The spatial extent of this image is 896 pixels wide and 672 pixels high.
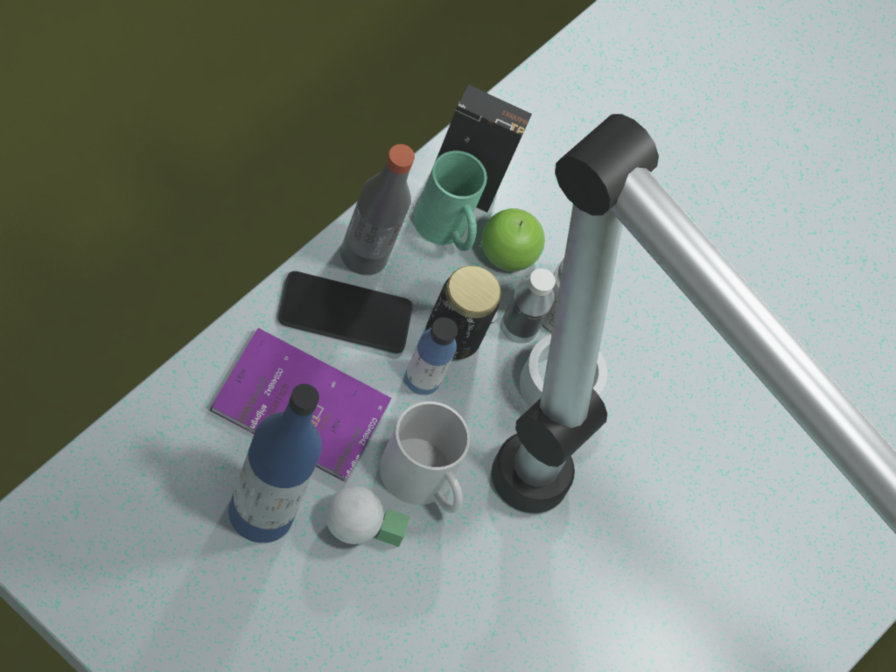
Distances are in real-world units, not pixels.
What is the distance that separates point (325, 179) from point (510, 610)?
1.439 metres

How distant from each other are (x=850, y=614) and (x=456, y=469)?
51.3cm

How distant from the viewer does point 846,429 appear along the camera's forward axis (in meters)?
2.814

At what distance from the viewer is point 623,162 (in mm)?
2817

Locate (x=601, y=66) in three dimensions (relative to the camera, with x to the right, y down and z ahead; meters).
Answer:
(0.199, -0.349, 3.658)

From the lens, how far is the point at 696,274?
9.252 feet

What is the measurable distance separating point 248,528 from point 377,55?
1638 mm

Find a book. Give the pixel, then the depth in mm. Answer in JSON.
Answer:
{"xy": [272, 388], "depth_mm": 3323}

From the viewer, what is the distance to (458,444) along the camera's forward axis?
3.290 m

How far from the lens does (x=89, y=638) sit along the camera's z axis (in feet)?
10.302

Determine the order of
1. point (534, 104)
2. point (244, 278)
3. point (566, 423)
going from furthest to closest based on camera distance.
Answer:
1. point (244, 278)
2. point (534, 104)
3. point (566, 423)

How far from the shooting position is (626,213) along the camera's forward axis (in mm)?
2828

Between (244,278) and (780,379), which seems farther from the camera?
(244,278)

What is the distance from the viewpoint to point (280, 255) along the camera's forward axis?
4477 millimetres

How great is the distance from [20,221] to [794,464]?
4.892 ft

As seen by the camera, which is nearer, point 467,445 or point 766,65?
point 467,445

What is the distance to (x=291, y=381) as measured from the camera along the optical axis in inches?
131.20

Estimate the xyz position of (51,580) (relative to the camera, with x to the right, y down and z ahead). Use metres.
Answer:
(-0.444, 0.274, 3.162)

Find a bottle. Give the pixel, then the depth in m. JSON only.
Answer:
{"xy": [379, 215], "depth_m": 3.314}
